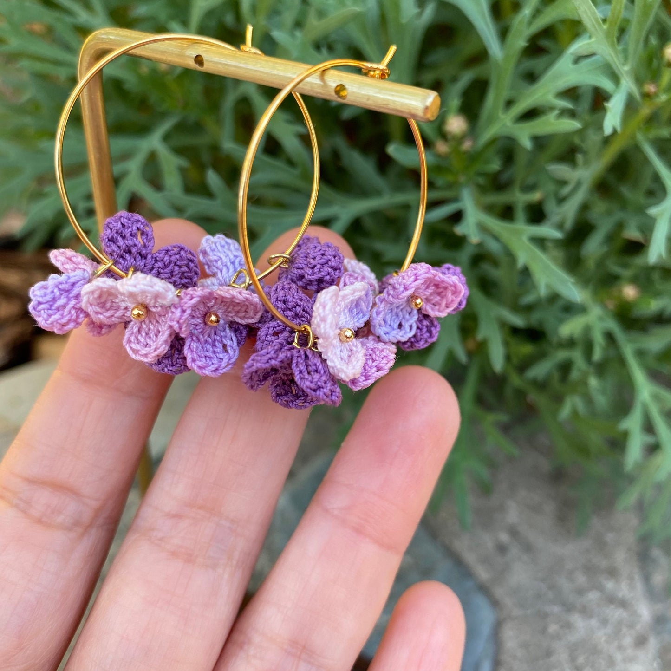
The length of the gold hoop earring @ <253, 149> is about 43 mm.
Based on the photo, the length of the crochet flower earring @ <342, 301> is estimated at 54 mm.
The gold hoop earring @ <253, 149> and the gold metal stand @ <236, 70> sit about 15 mm from each other.
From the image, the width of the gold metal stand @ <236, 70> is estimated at 68 mm.
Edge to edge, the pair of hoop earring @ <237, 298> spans 65 mm.
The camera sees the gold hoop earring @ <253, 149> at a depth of 132 mm.
